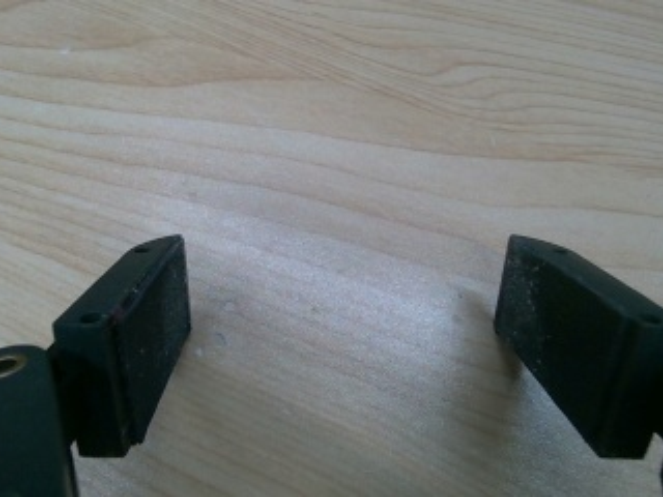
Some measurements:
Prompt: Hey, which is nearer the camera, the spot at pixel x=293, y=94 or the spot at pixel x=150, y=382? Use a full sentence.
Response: Comparing the spot at pixel x=293, y=94 and the spot at pixel x=150, y=382, the smaller distance from the camera belongs to the spot at pixel x=150, y=382.

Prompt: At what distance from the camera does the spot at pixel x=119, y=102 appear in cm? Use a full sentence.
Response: The estimated depth of the spot at pixel x=119, y=102 from the camera is 13.3 centimeters.

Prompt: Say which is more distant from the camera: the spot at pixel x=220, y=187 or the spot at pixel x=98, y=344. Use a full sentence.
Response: Checking the spot at pixel x=220, y=187 against the spot at pixel x=98, y=344, the farther from the camera turns out to be the spot at pixel x=220, y=187.

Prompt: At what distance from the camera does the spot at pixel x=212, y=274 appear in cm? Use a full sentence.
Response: From where the picture was taken, the spot at pixel x=212, y=274 is about 11.0 centimeters away.

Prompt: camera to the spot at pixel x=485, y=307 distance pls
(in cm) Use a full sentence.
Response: The depth of the spot at pixel x=485, y=307 is 11.1 centimeters.

